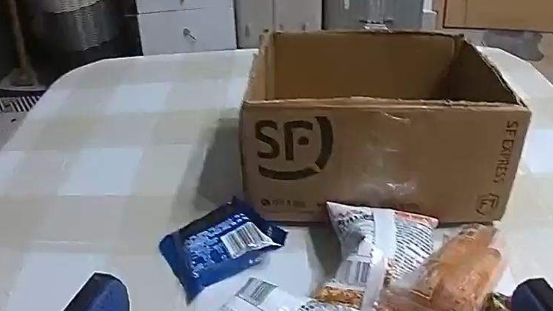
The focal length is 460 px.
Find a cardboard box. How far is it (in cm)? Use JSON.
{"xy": [404, 120], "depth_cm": 29.5}
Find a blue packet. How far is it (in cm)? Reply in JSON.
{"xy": [226, 242], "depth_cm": 30.1}
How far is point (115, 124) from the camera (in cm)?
48.2
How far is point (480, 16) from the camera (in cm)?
223.7
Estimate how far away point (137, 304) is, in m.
0.279
